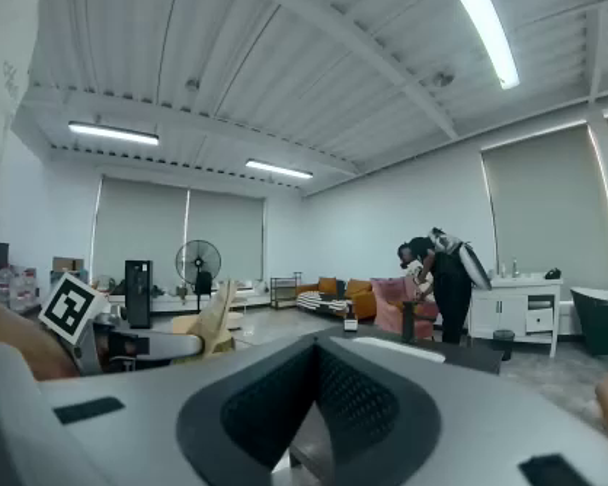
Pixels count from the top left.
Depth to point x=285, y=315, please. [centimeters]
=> Roughly 435 centimetres
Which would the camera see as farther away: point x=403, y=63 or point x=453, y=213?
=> Point x=453, y=213
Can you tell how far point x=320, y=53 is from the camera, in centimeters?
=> Roughly 158 centimetres
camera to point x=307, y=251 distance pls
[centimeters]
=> Roughly 561 centimetres
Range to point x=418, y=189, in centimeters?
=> Roughly 332 centimetres
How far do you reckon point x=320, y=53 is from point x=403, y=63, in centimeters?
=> Roughly 82 centimetres
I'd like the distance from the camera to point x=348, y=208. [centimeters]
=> Roughly 455 centimetres
